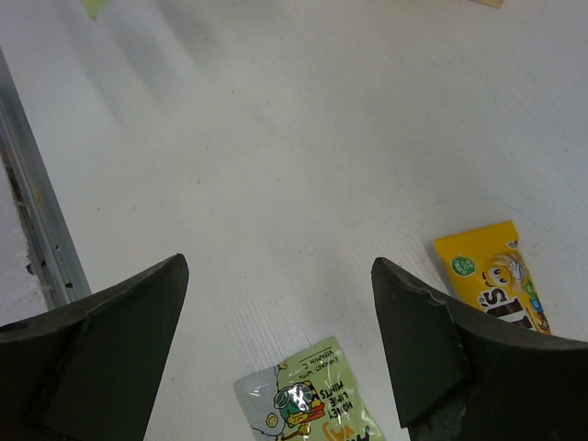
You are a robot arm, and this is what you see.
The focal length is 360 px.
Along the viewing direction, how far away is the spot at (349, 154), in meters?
~0.300 m

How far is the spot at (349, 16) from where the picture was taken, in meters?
~0.324 m

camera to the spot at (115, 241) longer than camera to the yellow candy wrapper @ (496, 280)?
yep

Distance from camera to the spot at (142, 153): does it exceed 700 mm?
nope

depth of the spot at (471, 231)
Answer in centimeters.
~25.9 cm

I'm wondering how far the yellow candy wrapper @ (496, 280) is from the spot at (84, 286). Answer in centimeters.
~33.9 cm

